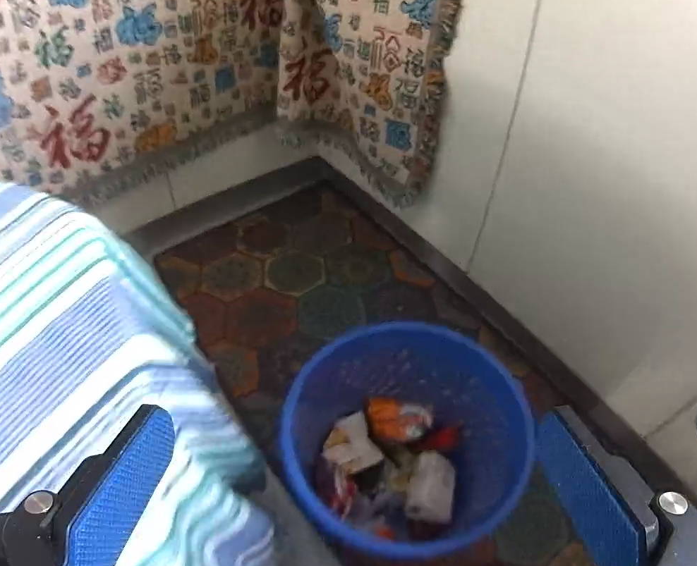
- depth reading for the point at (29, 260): 0.22 metres
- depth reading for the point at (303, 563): 0.46 metres
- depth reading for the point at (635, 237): 0.41 metres
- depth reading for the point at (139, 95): 0.56 metres
